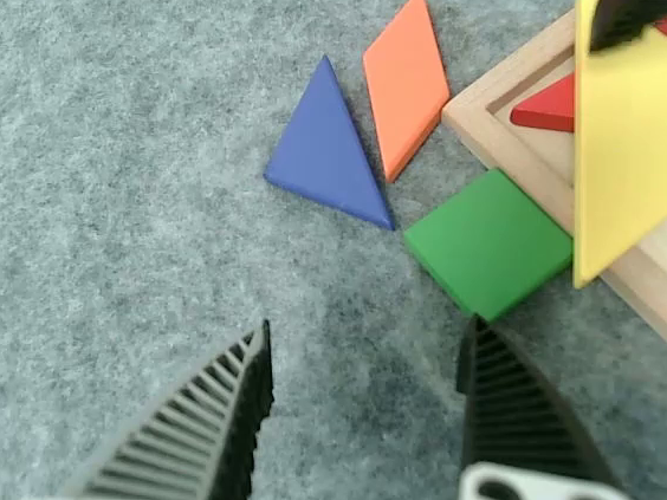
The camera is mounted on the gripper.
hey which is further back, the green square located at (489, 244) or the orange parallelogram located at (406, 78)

orange parallelogram

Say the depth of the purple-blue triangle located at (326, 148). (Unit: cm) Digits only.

17

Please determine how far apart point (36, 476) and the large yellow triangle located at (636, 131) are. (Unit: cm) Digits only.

20

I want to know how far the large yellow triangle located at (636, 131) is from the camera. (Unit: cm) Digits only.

15

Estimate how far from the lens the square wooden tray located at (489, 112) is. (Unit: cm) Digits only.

17

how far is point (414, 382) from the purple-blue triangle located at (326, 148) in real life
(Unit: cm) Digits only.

8

